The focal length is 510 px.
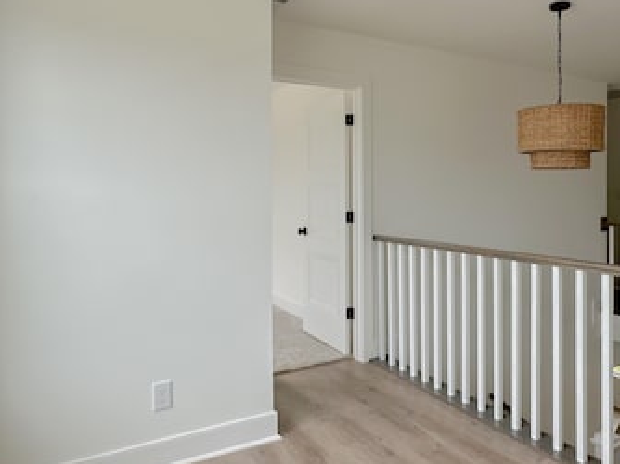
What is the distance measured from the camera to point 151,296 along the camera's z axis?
2.26 meters

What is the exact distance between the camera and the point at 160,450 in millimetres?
2327

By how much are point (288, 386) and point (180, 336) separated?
42.6 inches

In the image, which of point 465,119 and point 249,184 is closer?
point 249,184

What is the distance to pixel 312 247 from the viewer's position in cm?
416

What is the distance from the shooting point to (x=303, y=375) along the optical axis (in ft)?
11.1

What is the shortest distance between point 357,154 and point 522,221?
1789 mm

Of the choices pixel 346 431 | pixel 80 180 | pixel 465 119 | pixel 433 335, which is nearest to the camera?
pixel 80 180

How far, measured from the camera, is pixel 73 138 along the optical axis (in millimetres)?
2070

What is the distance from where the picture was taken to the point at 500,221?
13.7 feet

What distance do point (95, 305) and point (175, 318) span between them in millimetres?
324

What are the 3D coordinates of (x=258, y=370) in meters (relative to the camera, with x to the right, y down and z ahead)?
(-0.23, 0.64, 2.50)

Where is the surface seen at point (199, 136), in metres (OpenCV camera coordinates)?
(-0.48, -0.43, 2.28)

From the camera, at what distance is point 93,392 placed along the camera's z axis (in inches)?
86.6

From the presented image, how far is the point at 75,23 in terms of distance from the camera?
2041mm

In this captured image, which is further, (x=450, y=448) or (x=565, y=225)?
(x=565, y=225)

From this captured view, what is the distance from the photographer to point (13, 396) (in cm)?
208

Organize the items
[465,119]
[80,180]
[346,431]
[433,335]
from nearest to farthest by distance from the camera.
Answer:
[80,180] < [346,431] < [433,335] < [465,119]

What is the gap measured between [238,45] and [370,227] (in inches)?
66.6

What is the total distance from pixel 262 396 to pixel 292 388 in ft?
2.23

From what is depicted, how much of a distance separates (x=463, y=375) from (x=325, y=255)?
4.74ft

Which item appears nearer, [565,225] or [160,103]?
[160,103]

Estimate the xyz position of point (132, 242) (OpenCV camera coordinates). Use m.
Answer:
(-0.73, 0.03, 2.21)
